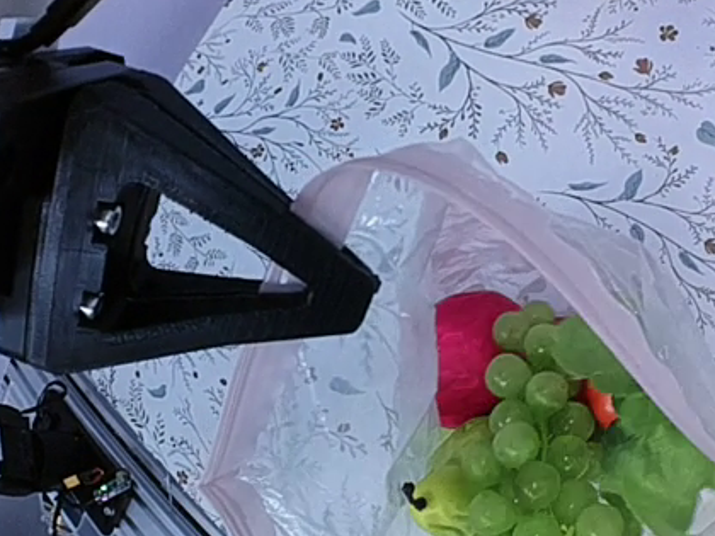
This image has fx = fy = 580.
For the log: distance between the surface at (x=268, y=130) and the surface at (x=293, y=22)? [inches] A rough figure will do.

Just about 5 in.

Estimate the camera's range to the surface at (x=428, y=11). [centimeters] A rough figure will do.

51 cm.

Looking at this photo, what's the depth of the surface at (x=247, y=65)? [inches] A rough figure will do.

24 in.

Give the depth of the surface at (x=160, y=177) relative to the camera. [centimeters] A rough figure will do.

Around 11 cm.

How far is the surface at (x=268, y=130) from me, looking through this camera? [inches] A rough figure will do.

Approximately 22 in.

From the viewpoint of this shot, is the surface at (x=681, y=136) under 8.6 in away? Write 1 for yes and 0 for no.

0

